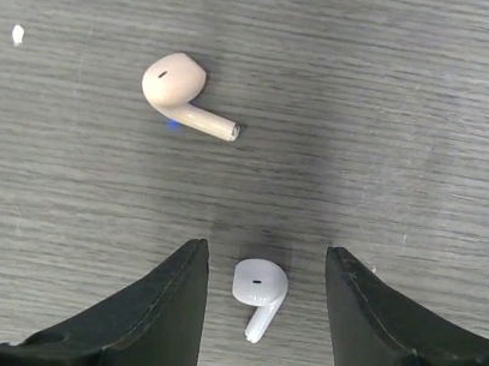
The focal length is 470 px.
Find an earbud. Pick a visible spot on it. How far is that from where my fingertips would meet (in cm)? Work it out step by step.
Where the fingertips would meet: pixel (264, 260), depth: about 14.9 cm
Earbud: pixel (173, 81), depth: about 13.1 cm
Ahead = object depth - fingertip depth = 13.1 - 14.9 = -1.8 cm
Right of the fingertips: about -2.5 cm
Down from the fingertips: about -5.2 cm
Distance = sqrt(ahead^2 + right^2 + down^2) = sqrt((-1.8)^2 + (-2.5)^2 + (-5.2)^2) = 6.0 cm
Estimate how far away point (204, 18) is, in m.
0.138
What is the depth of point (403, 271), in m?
0.159
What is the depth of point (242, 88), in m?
0.143
